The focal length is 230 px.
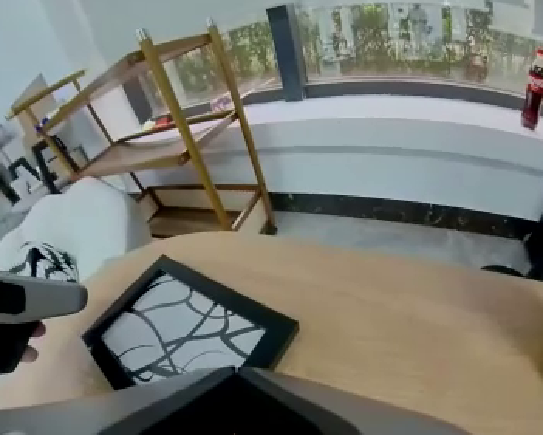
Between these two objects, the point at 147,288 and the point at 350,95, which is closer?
the point at 147,288

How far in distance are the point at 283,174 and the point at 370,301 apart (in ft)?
2.415

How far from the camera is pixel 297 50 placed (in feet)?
2.548

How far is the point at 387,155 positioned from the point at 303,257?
0.628 m

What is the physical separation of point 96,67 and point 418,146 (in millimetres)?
1379

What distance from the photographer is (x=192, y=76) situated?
1030mm

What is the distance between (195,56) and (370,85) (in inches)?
29.86

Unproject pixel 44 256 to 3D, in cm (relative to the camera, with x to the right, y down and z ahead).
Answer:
(-61.0, 8.6, 45.6)

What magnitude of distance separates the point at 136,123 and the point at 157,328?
134.2cm

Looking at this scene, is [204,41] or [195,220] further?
[195,220]

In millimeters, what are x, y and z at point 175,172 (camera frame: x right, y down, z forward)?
(-420, -207, 989)

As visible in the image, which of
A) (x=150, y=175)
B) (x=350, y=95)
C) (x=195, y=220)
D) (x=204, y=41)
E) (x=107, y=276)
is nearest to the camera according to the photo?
(x=107, y=276)

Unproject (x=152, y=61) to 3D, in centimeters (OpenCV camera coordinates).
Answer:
(-19.4, -27.7, 34.2)

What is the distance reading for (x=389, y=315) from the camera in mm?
142

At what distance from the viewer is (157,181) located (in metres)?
1.064

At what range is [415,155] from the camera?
2.127 feet

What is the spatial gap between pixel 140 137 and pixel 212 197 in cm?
54.5

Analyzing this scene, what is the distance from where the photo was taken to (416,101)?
70.6 cm

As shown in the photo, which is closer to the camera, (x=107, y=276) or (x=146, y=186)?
(x=107, y=276)

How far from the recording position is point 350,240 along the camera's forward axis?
2.556 ft

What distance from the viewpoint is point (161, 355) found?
0.132 m

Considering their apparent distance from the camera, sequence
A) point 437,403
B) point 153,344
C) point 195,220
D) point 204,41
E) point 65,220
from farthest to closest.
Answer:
point 195,220 > point 65,220 > point 204,41 > point 153,344 > point 437,403

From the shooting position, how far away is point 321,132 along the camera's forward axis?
707mm
